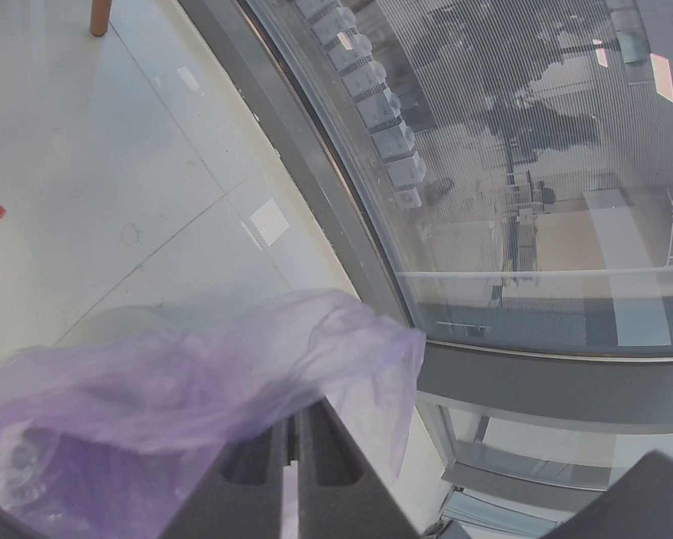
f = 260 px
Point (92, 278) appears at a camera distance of 23.2 cm.
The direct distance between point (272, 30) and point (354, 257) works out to 47.4 cm.
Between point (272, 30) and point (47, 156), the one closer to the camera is point (47, 156).
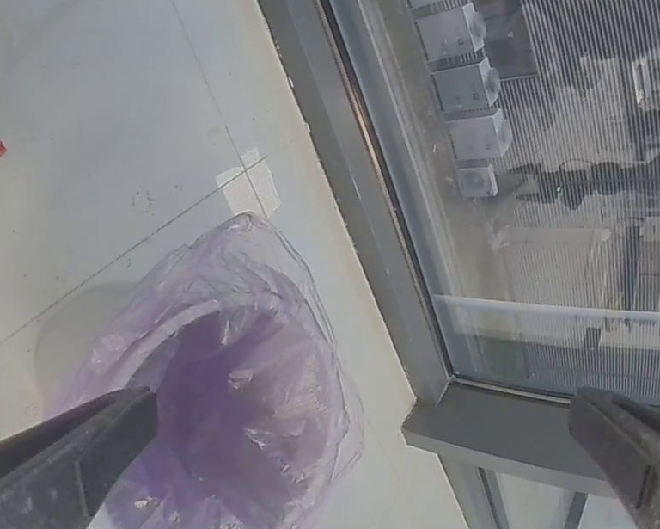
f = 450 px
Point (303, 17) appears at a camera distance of 54.6 cm.
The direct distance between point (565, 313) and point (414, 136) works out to 35.3 cm.
